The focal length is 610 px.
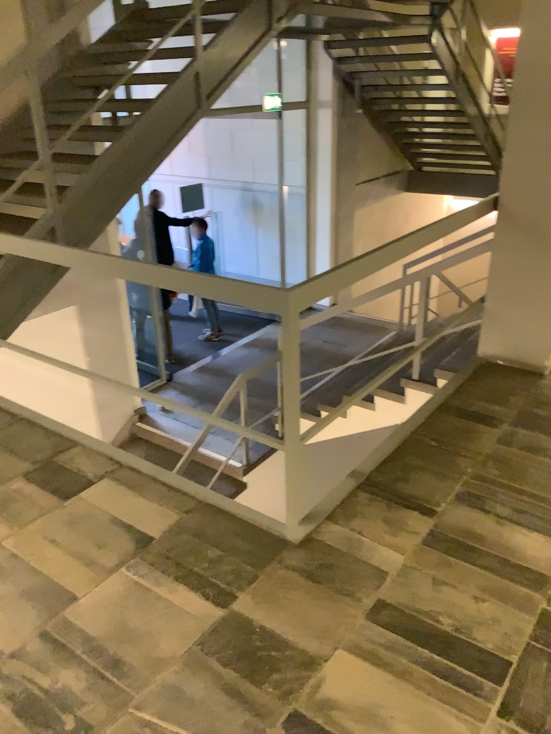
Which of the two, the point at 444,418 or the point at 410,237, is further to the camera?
the point at 444,418

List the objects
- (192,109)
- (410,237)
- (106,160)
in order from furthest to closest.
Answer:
(192,109)
(106,160)
(410,237)

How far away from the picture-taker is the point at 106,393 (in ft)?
8.72

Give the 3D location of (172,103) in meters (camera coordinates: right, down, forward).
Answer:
(-0.68, -1.71, 4.08)

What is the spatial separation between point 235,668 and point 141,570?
503mm

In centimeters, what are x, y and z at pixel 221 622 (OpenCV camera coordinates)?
(-16, 78, 181)

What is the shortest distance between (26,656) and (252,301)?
123cm

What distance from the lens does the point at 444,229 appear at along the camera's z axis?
271 cm

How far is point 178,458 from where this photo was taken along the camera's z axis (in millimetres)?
2475

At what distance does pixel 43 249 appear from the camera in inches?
93.3

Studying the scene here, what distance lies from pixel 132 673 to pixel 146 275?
4.32ft

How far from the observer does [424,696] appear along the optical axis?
157 cm

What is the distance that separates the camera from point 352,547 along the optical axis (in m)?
2.09

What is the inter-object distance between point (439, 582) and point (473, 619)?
0.55ft

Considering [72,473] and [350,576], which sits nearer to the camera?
[350,576]

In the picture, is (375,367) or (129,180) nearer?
(375,367)

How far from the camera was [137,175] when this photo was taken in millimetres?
3863

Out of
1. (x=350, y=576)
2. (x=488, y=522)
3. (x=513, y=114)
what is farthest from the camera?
(x=513, y=114)

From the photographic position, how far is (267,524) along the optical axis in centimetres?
220

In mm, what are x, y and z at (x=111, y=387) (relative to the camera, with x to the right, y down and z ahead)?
(-707, 122, 2658)

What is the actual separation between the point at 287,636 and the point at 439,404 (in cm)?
154

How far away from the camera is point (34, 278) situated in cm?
335

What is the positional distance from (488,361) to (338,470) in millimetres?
1404
